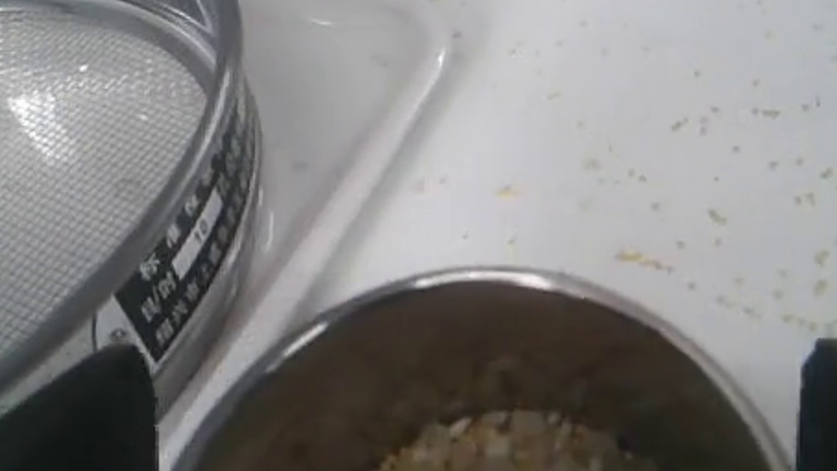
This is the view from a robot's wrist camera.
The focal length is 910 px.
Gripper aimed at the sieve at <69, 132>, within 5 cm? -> no
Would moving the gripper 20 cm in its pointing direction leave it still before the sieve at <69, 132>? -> no
